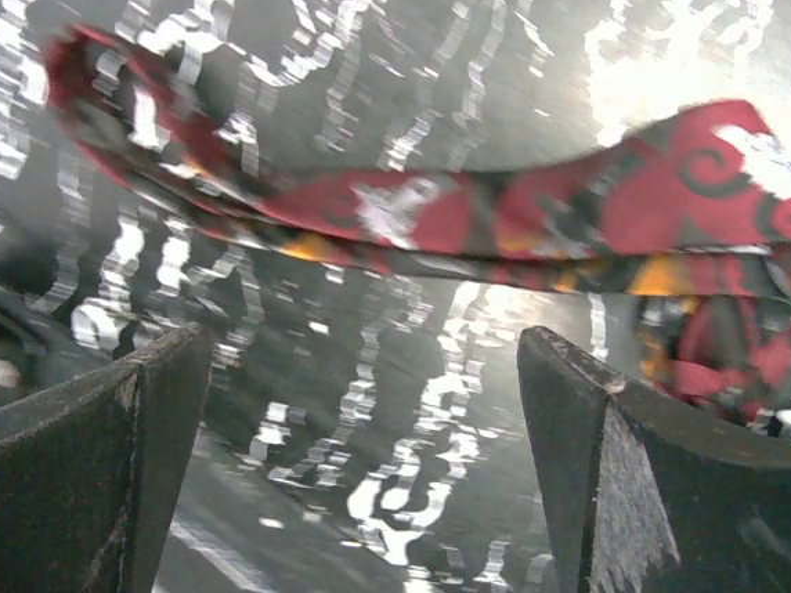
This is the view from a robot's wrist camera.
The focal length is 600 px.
1. Going 2.8 centimetres along the direction the fingers point: short of the limp red-and-black patterned fabric necktie still? True or false?
true
2. Operator check: the limp red-and-black patterned fabric necktie left or right of TCP?
right
